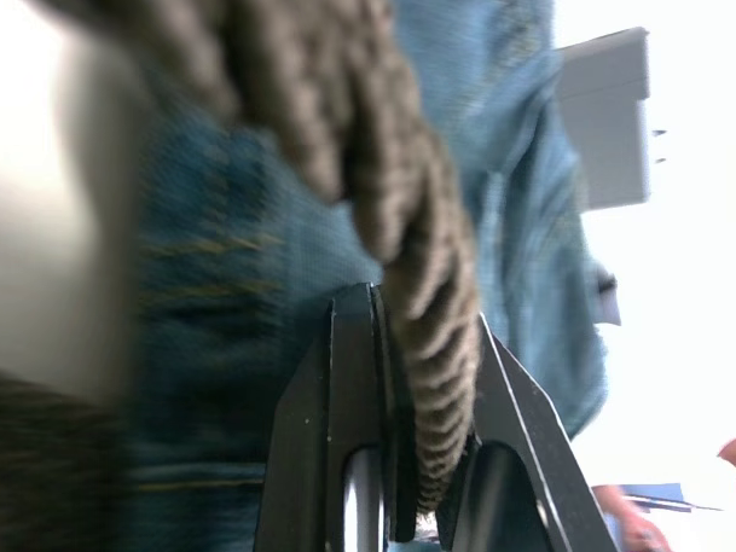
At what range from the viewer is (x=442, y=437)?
0.057m

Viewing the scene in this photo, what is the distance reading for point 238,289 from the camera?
0.274 feet

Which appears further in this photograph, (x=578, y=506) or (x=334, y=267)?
(x=334, y=267)

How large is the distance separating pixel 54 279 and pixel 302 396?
45 mm

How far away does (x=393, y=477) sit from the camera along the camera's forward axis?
0.062 meters

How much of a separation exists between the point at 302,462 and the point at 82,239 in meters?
0.052

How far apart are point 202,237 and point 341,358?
36 millimetres

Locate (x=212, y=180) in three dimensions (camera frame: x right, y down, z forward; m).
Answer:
(-0.028, -0.017, 0.086)

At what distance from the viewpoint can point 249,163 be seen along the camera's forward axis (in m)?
0.087

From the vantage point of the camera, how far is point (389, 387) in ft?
0.203

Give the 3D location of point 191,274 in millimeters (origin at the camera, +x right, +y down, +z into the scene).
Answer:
(-31, 0, 83)

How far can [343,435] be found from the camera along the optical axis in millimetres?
57

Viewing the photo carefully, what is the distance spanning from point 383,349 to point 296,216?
0.114 feet

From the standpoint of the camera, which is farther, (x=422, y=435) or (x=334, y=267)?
(x=334, y=267)

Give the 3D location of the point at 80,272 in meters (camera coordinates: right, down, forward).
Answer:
(-0.046, -0.001, 0.077)

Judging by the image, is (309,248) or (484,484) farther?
(309,248)

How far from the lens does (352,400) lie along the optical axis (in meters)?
0.060

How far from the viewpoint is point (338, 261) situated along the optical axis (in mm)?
94

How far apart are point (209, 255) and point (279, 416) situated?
35 mm

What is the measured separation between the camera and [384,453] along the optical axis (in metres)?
0.058
